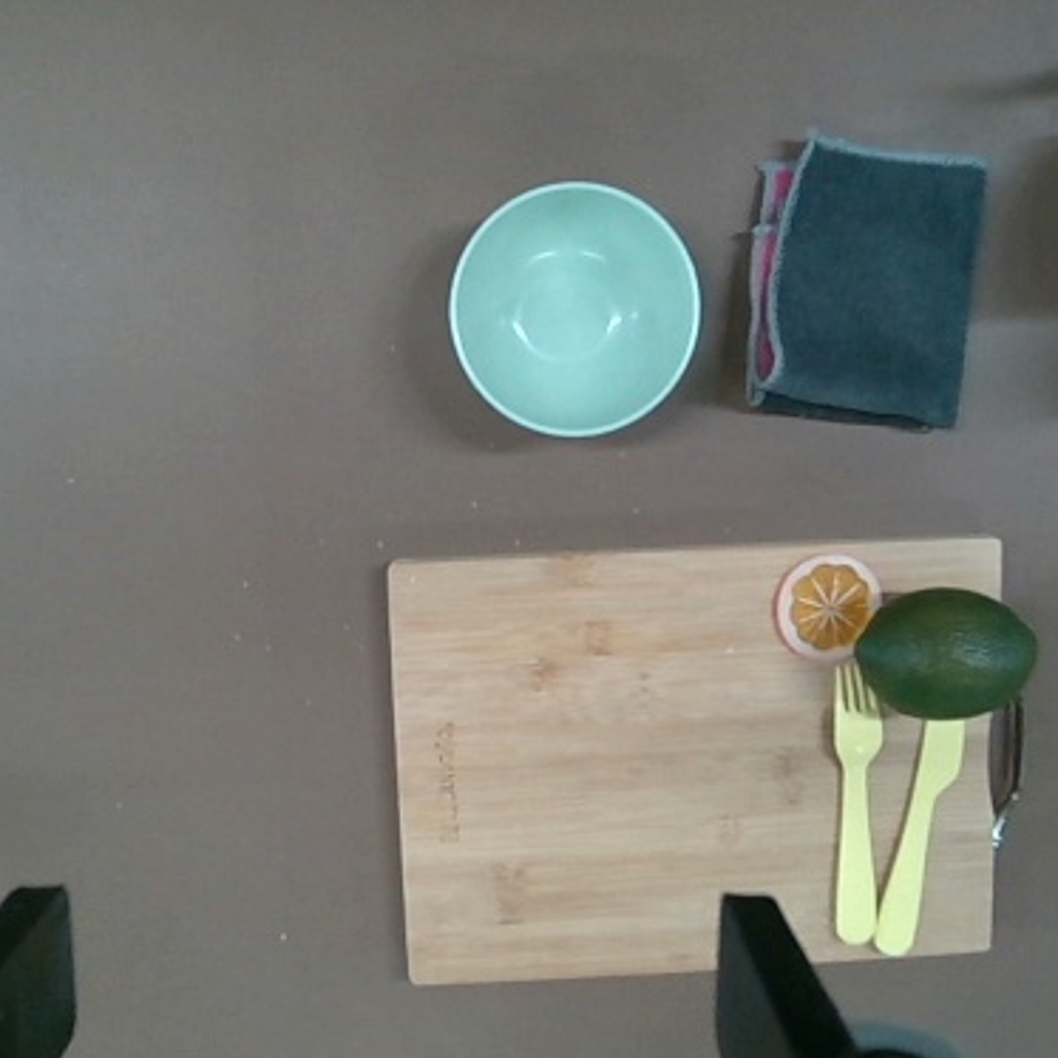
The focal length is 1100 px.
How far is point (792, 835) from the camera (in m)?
0.604
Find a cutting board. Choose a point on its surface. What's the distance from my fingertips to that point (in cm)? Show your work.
Where the fingertips would meet: pixel (405, 920), depth ≈ 16.4 cm
Cutting board: pixel (696, 758), depth ≈ 59.7 cm
Forward = object depth - fingertip depth = 59.7 - 16.4 = 43.3 cm
Right of the fingertips ≈ 12.9 cm
Down from the fingertips ≈ 6.9 cm
Straight-line distance = sqrt(forward^2 + right^2 + down^2) = sqrt(43.3^2 + 12.9^2 + 6.9^2) = 45.7 cm
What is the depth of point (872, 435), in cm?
59.2
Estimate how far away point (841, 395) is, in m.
0.558
